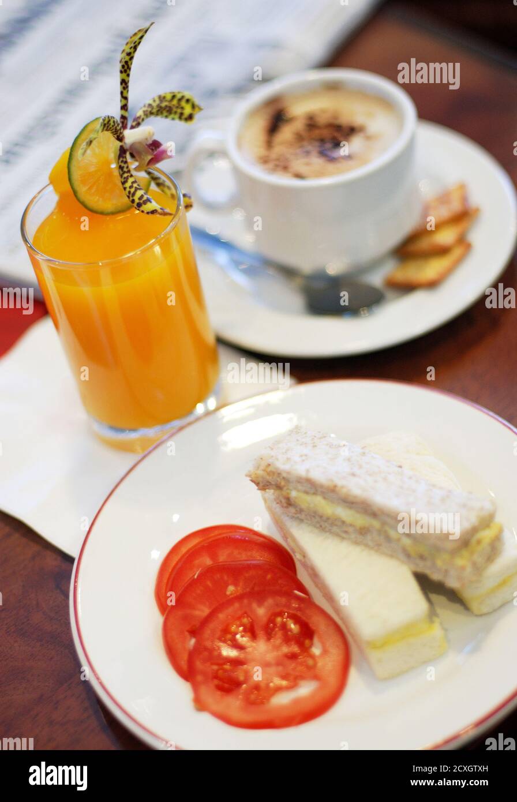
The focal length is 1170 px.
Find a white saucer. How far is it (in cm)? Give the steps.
Position in the image: (399, 311)
Opposite edges: (220, 335), (516, 205)
Span in pixels = √((516 − 220)² + (335 − 205)²) = 323 px
Actual span ≈ 15.0 cm
Depth = focal length × actual span ÷ span in pixels = 1170 × 15.0 ÷ 323 = 54.3 cm
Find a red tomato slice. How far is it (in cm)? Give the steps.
Position in the image: (267, 661)
Opposite edges: (188, 667), (347, 653)
Span in pixels = √((347 − 188)² + (667 − 653)²) = 160 px
Actual span ≈ 5.7 cm
Depth = focal length × actual span ÷ span in pixels = 1170 × 5.7 ÷ 160 = 41.7 cm
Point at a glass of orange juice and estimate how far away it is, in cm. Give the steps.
Position in the image: (125, 312)
Opposite edges: (72, 194), (168, 430)
Span in pixels = √((168 − 72)² + (430 − 194)²) = 255 px
Actual span ≈ 10.5 cm
Depth = focal length × actual span ÷ span in pixels = 1170 × 10.5 ÷ 255 = 48.2 cm
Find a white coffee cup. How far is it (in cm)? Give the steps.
Position in the image: (326, 201)
Opposite edges: (187, 164), (420, 201)
Span in pixels = √((420 − 187)² + (201 − 164)²) = 236 px
Actual span ≈ 10.9 cm
Depth = focal length × actual span ÷ span in pixels = 1170 × 10.9 ÷ 236 = 54.0 cm
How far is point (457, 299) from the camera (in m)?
0.53
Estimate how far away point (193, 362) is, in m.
0.51
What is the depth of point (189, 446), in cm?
48.8
